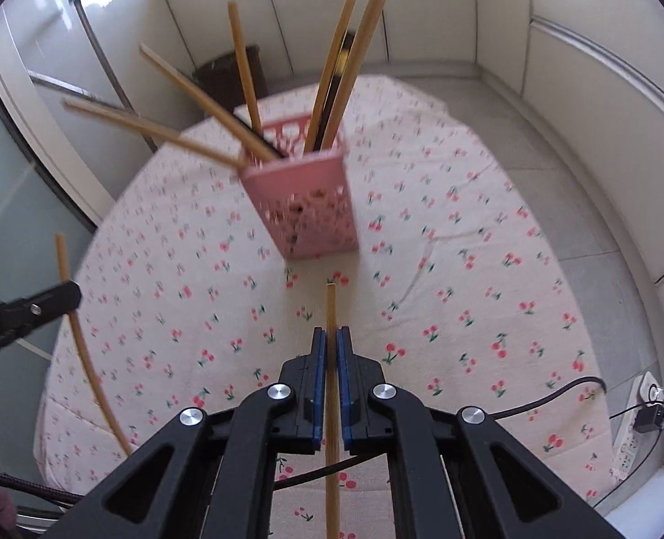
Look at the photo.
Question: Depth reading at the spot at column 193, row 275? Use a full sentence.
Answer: The distance between the lens and the spot at column 193, row 275 is 26.4 centimeters.

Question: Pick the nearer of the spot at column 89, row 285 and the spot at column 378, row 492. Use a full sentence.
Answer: Of the spot at column 89, row 285 and the spot at column 378, row 492, the one in front from the camera's view is the spot at column 378, row 492.

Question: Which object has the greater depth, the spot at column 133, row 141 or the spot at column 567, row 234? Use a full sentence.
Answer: Given the spot at column 133, row 141 and the spot at column 567, row 234, the farther one from the lens is the spot at column 133, row 141.

